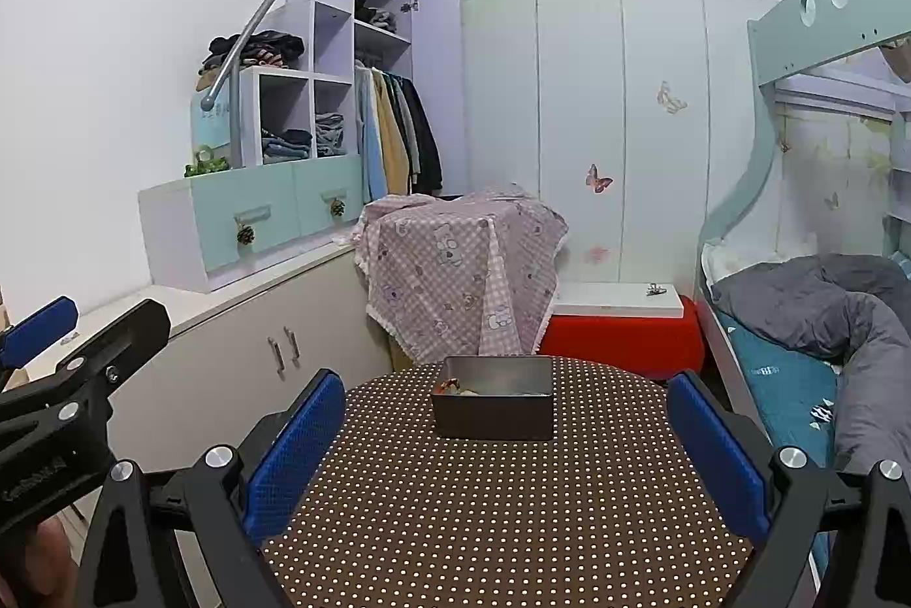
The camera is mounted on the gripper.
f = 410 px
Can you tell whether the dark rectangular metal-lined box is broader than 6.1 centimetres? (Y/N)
Y
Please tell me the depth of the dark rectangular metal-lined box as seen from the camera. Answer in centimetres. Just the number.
42.9
